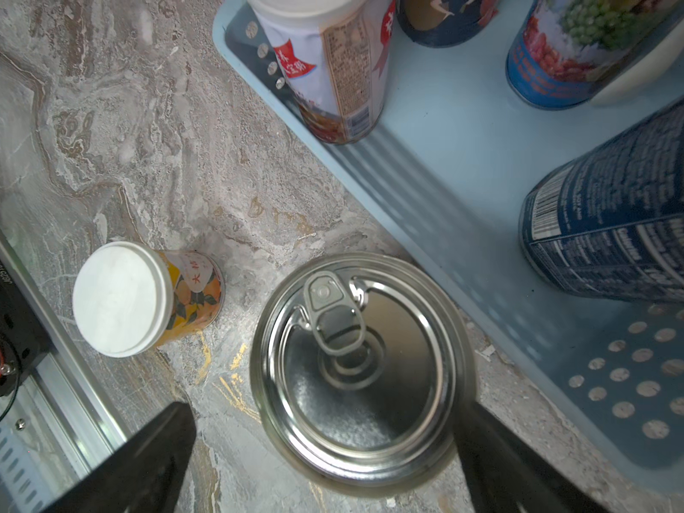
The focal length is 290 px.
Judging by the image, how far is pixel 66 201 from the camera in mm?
264

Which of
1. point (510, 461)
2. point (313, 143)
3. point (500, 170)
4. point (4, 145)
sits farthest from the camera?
point (4, 145)

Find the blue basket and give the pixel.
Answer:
[443,146]

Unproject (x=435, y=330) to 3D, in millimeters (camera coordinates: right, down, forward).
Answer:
(34, 25, 108)

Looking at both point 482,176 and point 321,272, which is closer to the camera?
point 321,272

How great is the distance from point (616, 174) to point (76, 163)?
0.40 metres

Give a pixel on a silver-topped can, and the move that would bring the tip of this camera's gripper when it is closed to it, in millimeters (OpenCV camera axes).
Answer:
(361, 373), offset (12, -7, 18)

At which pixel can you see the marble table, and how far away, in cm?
(132,133), 25.7 cm

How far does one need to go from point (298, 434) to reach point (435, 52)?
0.830ft

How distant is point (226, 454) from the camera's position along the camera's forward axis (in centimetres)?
23.0

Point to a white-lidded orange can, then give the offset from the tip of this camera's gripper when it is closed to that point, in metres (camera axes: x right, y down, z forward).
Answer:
[123, 297], offset (-0.128, -0.026, 0.071)

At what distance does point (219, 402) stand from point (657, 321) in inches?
11.62

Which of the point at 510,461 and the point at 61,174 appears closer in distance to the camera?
the point at 510,461

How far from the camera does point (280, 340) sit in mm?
115

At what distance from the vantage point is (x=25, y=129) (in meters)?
0.28

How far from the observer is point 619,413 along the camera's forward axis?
0.15 m

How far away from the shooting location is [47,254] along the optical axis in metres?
0.26

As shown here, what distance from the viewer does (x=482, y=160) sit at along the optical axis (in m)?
0.21

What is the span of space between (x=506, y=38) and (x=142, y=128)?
310 mm

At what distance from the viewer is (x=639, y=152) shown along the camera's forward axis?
0.12 metres

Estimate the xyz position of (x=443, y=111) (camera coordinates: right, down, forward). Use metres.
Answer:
(0.075, -0.101, 0.218)
